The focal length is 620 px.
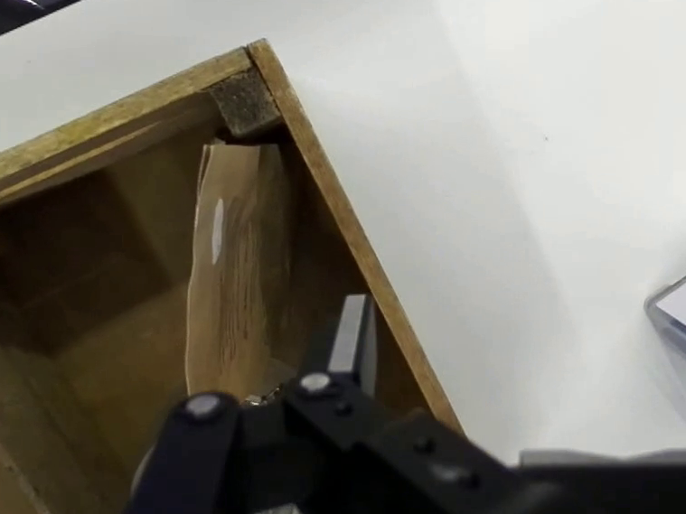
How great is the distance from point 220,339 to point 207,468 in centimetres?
19.0

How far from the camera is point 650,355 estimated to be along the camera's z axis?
45.1 cm

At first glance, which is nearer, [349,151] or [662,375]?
[349,151]

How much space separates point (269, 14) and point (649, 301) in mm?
336

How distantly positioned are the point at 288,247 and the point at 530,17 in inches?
8.78

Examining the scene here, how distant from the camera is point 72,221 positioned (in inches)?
15.94

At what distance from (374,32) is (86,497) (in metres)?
0.336

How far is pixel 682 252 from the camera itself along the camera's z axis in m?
0.438

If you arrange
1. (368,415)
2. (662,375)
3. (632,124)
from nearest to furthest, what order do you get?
(368,415), (632,124), (662,375)

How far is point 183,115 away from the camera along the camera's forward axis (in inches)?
12.34

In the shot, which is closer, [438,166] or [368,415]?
[368,415]

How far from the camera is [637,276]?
0.439 meters

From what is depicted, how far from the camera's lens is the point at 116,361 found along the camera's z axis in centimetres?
42.0

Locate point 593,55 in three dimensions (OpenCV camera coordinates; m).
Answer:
(0.173, -0.140, 0.408)

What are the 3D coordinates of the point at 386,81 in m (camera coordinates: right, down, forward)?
(0.029, -0.116, 0.404)

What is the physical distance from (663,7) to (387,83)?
0.204 meters

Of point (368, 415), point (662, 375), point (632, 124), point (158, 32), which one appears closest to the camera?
point (368, 415)

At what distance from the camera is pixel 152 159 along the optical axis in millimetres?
401

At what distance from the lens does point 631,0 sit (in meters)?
0.403

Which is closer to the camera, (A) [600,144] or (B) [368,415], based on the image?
(B) [368,415]

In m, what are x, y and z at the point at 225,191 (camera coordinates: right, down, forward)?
(-0.046, -0.026, 0.252)

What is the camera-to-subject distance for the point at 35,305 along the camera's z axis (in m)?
0.411

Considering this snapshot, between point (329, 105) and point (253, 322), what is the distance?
0.534ft
